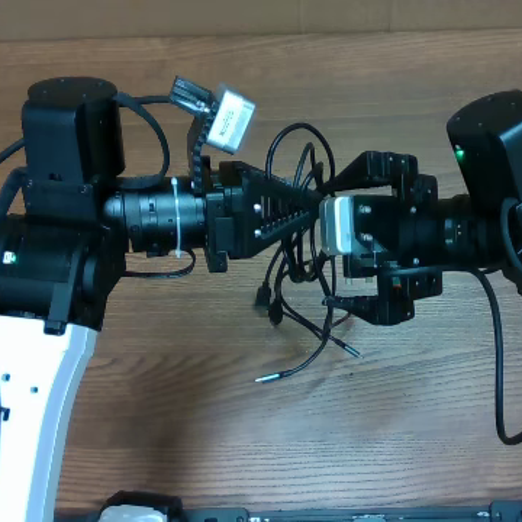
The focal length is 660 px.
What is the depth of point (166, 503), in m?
0.68
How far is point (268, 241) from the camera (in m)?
0.53
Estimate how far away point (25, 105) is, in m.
0.42
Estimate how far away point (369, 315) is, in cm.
53.9
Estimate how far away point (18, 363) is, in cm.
39.5
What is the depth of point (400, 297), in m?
0.52
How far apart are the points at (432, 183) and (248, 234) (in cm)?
16.3
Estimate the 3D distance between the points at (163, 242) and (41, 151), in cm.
10.8
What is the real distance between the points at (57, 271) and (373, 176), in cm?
24.9
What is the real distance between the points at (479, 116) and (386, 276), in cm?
14.5
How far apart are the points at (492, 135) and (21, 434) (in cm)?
34.0
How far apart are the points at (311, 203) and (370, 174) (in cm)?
5.3
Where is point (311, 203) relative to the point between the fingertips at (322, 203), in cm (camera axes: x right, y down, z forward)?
-0.9, 0.1, -0.9
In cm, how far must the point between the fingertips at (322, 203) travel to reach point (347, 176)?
3.1
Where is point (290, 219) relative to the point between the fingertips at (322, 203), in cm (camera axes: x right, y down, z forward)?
-2.5, 1.4, -1.2
